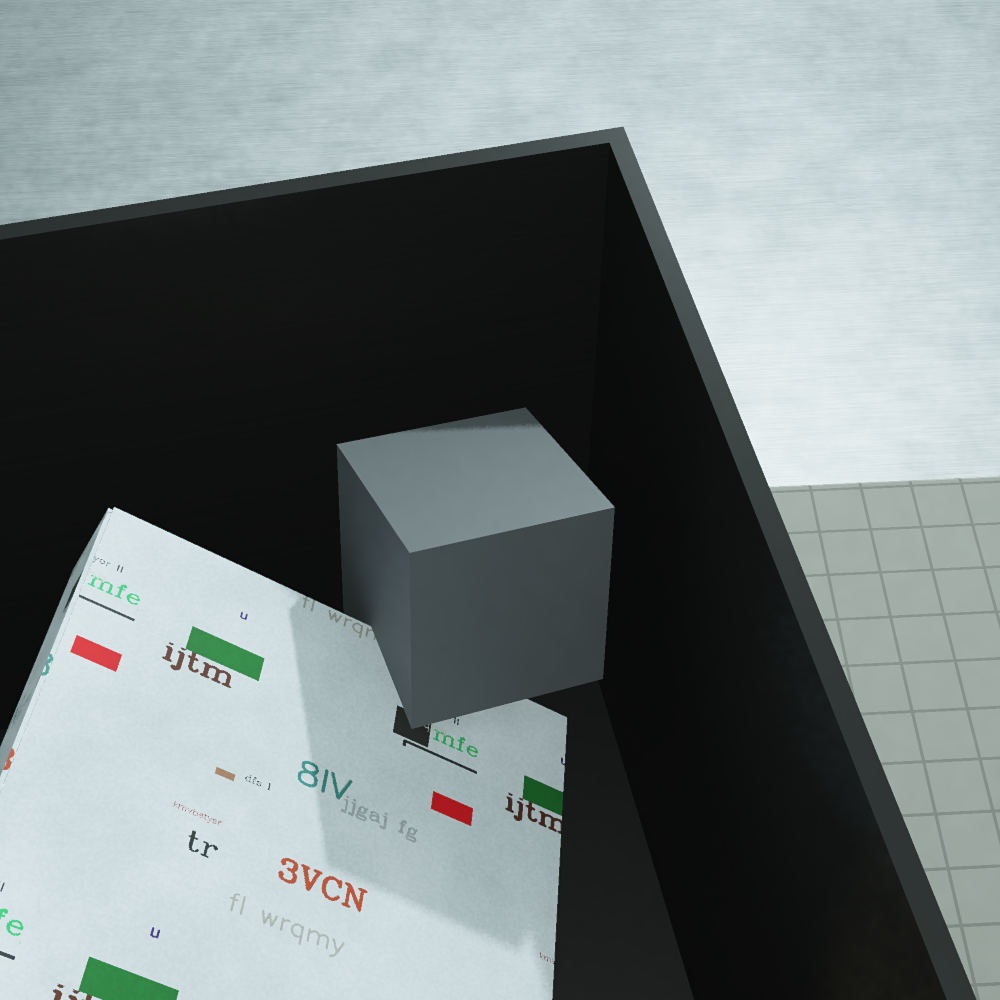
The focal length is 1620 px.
what is distance between pixel [148, 875] and the block at pixel [475, 562] 93 mm
How far does pixel [495, 517] sit from pixel [570, 442]? 142 mm
How far off is the block at pixel [475, 562] from whoever took this picture? 344 mm
